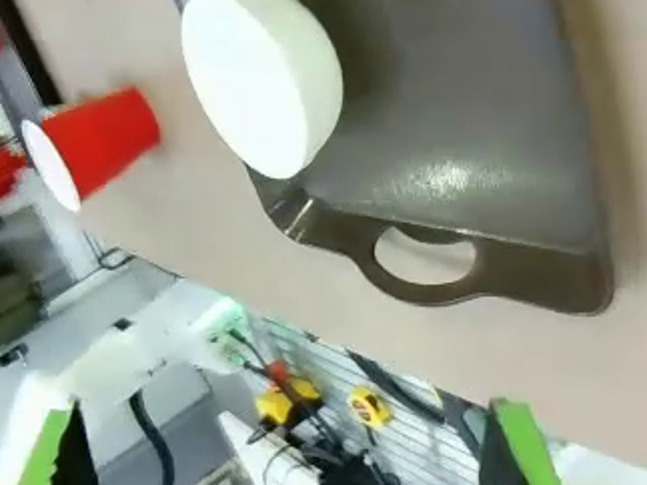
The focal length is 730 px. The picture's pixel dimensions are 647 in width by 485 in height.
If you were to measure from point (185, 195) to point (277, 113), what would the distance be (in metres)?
0.367

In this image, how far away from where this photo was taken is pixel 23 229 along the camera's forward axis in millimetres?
4600

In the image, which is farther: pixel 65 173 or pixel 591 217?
pixel 65 173

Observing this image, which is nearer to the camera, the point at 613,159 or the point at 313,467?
the point at 613,159

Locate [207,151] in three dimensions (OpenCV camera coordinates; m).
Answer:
(-0.100, -0.079, 0.620)

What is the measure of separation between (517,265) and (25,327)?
454.9 cm

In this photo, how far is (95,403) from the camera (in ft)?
3.563

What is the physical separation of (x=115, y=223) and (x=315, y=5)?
2.232 feet

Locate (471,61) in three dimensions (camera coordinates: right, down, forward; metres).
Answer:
(0.069, -0.083, 0.325)

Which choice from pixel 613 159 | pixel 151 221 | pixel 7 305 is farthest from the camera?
pixel 7 305

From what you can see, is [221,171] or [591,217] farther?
[221,171]

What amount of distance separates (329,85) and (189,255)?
0.480m

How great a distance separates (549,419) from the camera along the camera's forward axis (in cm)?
43.6

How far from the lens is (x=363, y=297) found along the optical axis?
543mm

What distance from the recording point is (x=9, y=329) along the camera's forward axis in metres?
4.337

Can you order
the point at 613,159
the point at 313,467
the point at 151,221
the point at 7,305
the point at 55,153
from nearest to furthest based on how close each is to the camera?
the point at 613,159
the point at 55,153
the point at 151,221
the point at 313,467
the point at 7,305

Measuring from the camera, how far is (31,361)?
4724 mm

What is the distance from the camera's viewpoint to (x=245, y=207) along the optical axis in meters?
0.625

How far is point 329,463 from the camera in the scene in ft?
3.778

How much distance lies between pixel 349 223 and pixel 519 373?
5.78 inches

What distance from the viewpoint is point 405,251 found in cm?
44.2

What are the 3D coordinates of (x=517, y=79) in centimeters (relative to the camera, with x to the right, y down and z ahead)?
(8.7, -7.2, 31.1)

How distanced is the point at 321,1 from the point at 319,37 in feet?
0.107
